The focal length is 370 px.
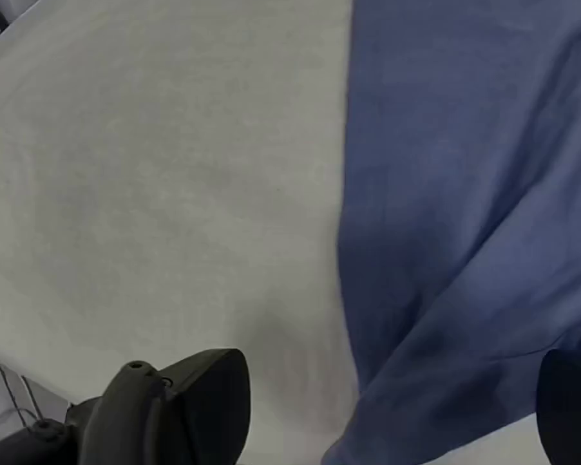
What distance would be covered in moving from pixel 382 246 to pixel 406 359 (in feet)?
0.160

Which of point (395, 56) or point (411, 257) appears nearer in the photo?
point (411, 257)

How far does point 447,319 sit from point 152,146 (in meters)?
0.188

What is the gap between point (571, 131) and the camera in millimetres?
150

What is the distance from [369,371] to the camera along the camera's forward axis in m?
0.131

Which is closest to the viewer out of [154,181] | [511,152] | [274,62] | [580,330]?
[580,330]

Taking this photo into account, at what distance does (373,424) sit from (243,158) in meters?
0.140

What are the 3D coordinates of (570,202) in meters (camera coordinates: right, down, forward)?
(0.133, -0.011, 0.141)

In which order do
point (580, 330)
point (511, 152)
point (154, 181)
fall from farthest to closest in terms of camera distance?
1. point (154, 181)
2. point (511, 152)
3. point (580, 330)

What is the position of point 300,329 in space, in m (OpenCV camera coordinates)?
(0.003, 0.038, 0.144)

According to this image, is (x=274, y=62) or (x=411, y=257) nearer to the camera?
(x=411, y=257)

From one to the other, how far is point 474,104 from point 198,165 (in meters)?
0.158

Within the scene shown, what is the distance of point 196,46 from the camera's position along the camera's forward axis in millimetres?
270

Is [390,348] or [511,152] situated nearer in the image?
[390,348]

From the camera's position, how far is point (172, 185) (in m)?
0.195

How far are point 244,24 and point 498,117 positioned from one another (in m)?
0.216

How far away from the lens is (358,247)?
15.3 centimetres

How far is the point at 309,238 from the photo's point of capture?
0.162 meters

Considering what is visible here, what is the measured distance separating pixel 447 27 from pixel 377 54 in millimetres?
64

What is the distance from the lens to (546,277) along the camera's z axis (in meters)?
0.137

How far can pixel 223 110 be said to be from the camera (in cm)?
21.7

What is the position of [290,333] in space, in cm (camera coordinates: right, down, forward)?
(-0.1, 4.0, 14.4)

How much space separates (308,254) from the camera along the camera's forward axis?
15.8 cm
